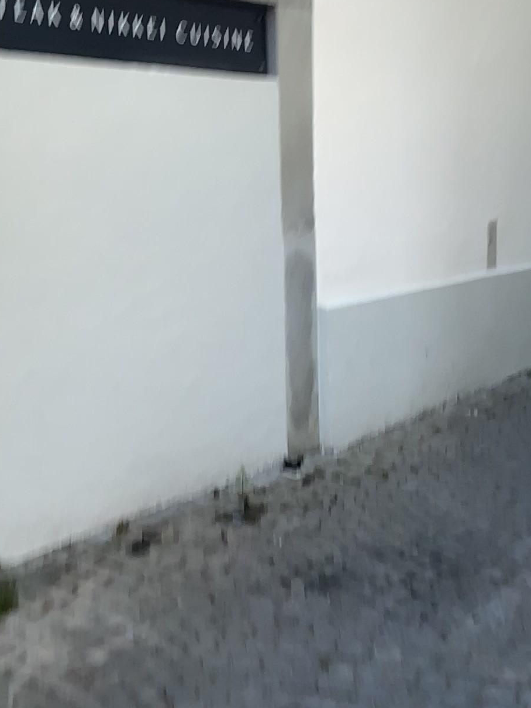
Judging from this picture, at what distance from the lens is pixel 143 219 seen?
3268 mm

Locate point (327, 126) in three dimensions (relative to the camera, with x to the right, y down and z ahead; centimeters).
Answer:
(27, -98, 399)

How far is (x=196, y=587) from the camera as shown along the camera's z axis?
277cm

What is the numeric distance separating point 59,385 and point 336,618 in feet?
3.77

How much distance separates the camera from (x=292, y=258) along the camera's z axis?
12.9 ft

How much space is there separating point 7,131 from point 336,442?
211 cm

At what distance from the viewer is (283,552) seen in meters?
3.03

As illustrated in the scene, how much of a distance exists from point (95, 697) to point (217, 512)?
3.66 feet

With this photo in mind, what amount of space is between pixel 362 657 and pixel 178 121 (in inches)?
76.1

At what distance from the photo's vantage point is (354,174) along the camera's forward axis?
4210 mm

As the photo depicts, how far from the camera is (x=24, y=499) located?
9.85 ft

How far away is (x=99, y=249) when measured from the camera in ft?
10.3

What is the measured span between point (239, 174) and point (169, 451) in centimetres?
110

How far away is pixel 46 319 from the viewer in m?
2.99

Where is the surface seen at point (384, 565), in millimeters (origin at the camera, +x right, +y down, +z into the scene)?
(368, 653, 2976)

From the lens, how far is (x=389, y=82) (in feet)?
14.4

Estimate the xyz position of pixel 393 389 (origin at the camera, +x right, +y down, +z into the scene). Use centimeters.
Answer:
(62, 17, 460)

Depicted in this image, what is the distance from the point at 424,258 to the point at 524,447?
1131 millimetres
